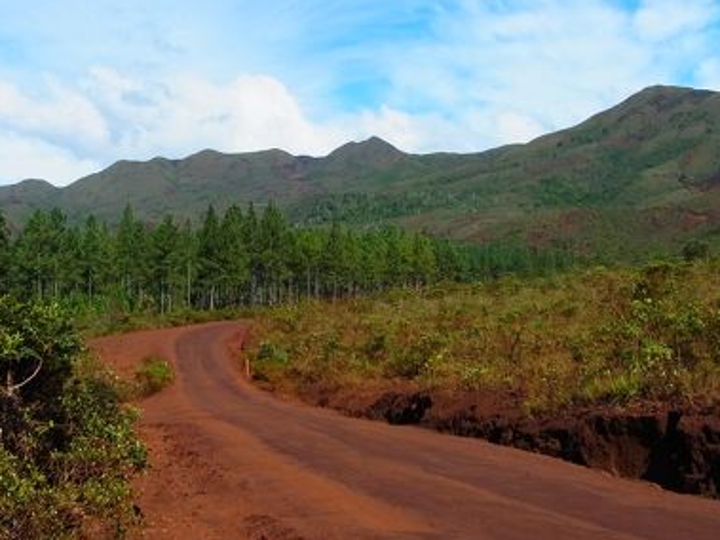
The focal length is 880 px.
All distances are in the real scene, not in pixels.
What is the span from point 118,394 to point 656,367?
8.62 meters

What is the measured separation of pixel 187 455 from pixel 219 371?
16.0m

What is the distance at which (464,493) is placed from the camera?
10.9 meters

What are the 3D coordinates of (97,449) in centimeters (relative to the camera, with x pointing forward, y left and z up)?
(824, 245, -167)

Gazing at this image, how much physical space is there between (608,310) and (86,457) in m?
16.0

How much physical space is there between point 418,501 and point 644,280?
14.5 metres

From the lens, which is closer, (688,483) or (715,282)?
(688,483)

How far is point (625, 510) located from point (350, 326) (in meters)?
24.5

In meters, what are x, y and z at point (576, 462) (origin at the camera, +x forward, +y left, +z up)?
(12.99, -3.05, -2.72)

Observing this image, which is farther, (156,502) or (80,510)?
(156,502)

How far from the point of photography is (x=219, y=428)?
1790 centimetres

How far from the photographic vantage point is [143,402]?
24.8 metres

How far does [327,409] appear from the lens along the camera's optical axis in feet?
71.4

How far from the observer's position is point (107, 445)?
878 centimetres

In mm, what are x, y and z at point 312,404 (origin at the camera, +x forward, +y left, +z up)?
(23418, 1265, -3488)

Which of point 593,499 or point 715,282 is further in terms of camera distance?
point 715,282

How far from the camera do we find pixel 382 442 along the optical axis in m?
15.4

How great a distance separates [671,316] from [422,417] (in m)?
4.97

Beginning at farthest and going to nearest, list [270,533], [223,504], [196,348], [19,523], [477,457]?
[196,348] > [477,457] > [223,504] > [270,533] > [19,523]

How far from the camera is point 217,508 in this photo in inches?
437

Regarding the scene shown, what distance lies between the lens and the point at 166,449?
16.1m

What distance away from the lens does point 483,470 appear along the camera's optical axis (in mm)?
12396

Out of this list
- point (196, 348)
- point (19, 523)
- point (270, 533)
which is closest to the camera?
point (19, 523)
